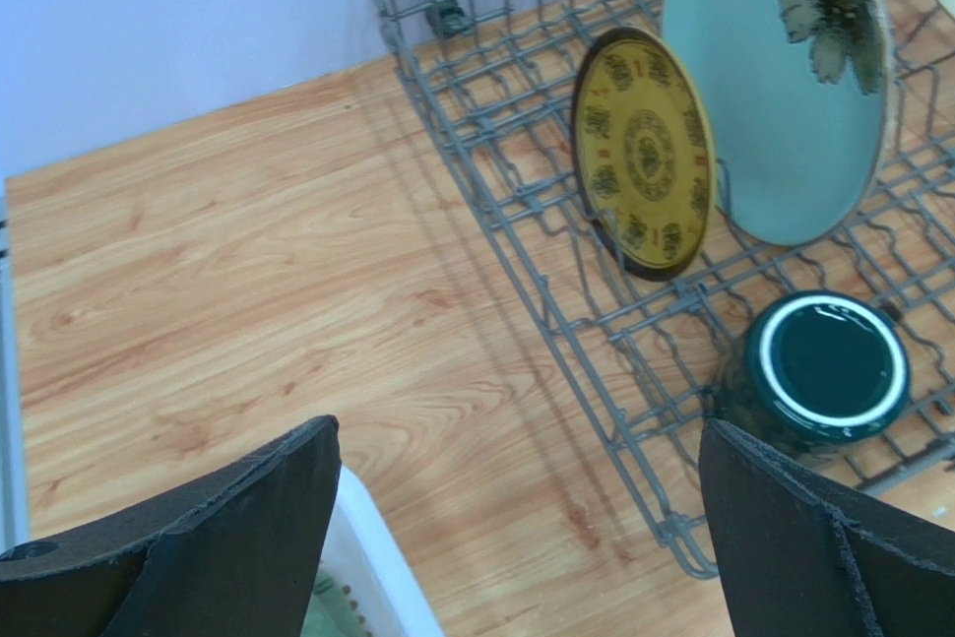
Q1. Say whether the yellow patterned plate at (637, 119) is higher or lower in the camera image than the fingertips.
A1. higher

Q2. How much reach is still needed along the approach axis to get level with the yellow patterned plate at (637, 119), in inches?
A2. 11.3

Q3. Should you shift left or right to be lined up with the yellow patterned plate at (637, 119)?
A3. right

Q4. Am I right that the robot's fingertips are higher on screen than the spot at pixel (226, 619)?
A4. yes

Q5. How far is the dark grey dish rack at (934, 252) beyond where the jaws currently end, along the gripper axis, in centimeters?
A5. 26.0

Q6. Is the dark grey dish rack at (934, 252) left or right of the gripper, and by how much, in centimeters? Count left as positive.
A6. -28.5

